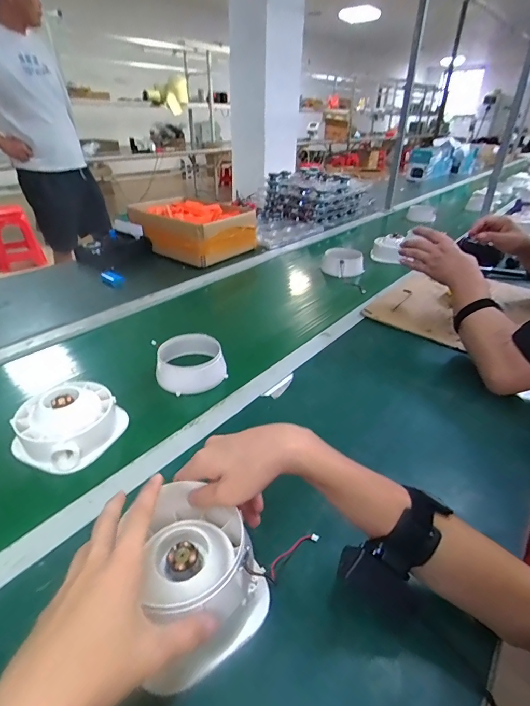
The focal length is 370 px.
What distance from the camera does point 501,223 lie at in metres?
0.80

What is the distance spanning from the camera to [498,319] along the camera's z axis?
0.63 metres

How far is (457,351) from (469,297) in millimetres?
109

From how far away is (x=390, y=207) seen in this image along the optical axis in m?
1.81

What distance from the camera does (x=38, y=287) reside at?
1.01 m

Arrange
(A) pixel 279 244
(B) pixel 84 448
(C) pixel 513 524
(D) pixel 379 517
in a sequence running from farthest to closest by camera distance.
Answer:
(A) pixel 279 244 > (B) pixel 84 448 > (C) pixel 513 524 > (D) pixel 379 517

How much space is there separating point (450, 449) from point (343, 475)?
0.30 meters

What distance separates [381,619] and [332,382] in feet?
1.19

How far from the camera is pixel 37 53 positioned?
1.61 metres

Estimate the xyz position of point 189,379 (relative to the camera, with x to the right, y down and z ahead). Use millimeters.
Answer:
(-132, 45, 643)

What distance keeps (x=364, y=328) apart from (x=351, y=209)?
109.8cm

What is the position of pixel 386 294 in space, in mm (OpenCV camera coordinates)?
(323, -157, 988)

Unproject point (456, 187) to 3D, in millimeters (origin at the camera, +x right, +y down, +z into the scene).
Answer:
(1271, -1099, 2472)

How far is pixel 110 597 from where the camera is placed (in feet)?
0.78

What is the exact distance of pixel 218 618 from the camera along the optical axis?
288mm

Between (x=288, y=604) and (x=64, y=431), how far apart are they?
13.90 inches

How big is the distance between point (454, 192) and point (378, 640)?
109.81 inches

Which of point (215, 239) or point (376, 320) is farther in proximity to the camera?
point (215, 239)

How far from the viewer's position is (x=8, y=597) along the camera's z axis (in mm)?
362

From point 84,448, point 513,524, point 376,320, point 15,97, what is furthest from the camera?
point 15,97

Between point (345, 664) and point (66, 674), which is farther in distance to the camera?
point (345, 664)

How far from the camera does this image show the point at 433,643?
0.33 meters

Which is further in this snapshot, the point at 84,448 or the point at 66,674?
the point at 84,448
